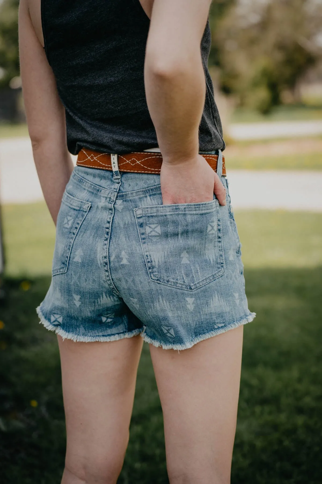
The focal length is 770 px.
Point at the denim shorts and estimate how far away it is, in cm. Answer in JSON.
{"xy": [143, 264], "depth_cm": 138.2}
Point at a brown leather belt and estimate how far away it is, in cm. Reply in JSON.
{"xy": [132, 161], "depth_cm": 141.0}
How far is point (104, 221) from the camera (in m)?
1.414
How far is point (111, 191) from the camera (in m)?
1.416
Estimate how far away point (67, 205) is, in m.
1.491
